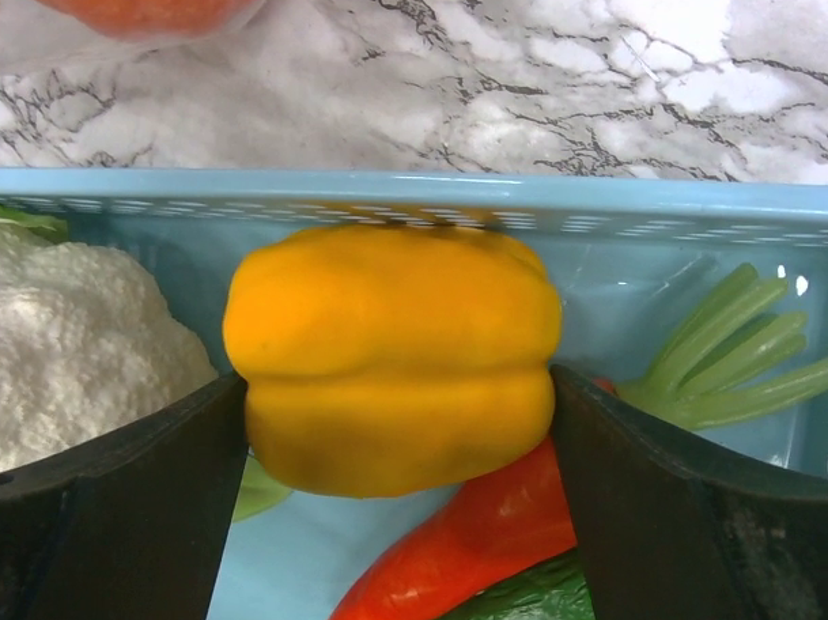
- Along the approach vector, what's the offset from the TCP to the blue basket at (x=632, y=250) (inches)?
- About 1.5 in.
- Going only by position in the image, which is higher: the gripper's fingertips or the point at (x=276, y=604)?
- The gripper's fingertips are higher in the image.
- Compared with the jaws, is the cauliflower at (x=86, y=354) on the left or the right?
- Left for the cauliflower at (x=86, y=354).
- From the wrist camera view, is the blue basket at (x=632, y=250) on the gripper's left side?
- No.
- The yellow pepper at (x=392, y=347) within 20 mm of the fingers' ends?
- No.
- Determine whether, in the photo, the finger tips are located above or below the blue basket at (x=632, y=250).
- In the photo, the finger tips are below the blue basket at (x=632, y=250).
